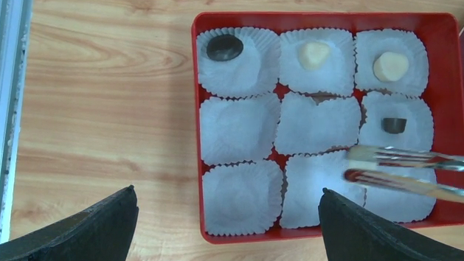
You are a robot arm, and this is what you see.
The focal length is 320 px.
how far to the red box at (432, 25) from the fingertips
[A] 11.8 inches
[B] 38.9 inches
[C] 21.4 inches
[D] 70.5 inches
[A]
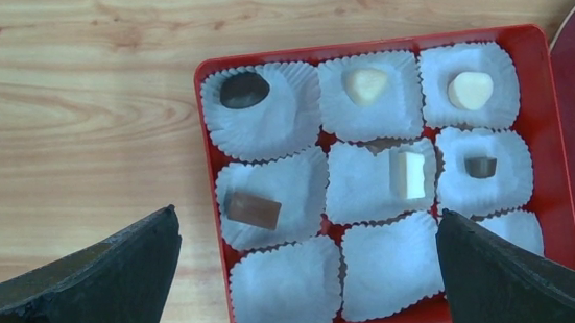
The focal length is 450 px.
how far to the red box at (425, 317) from the fingertips
[A] 8.5 inches
[B] 4.4 inches
[C] 16.3 inches
[D] 31.1 inches
[A]
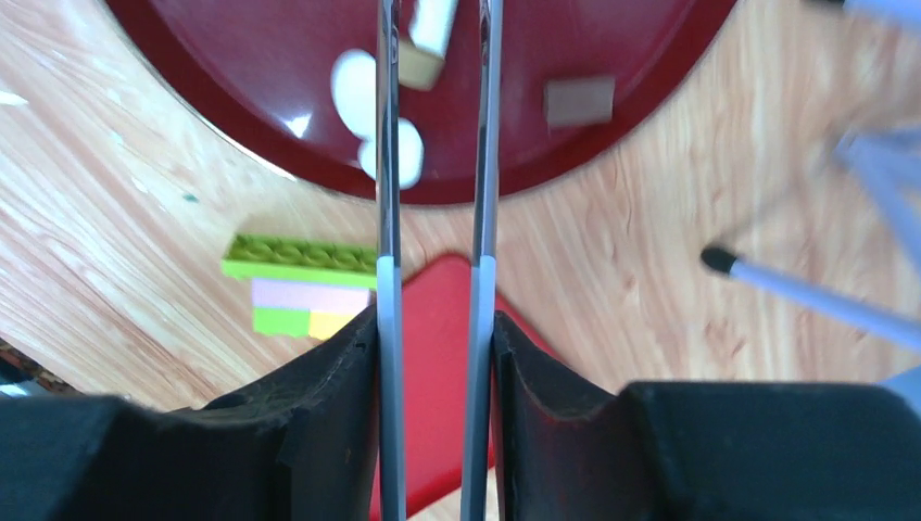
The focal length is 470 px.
how far to the dark red plate at (244, 53) from the fingertips
[A] 3.5 inches
[B] 6.6 inches
[B]
